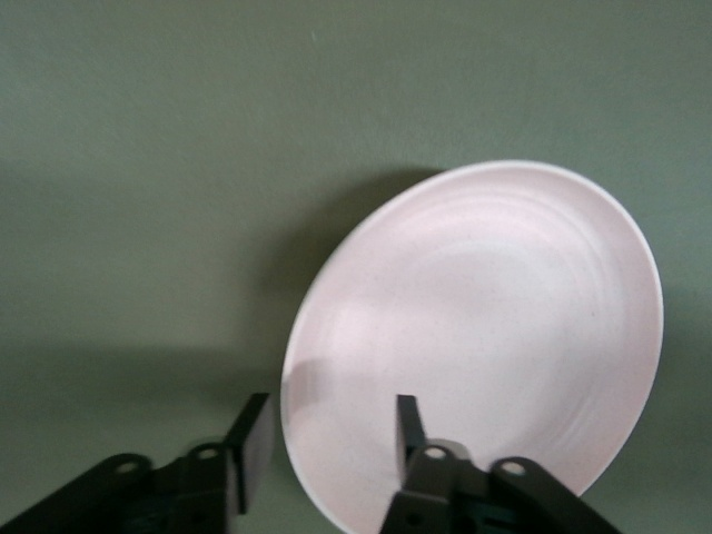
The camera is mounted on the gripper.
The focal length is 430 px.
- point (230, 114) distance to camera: 7 inches
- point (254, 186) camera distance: 7 inches
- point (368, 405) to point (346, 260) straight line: 3 inches
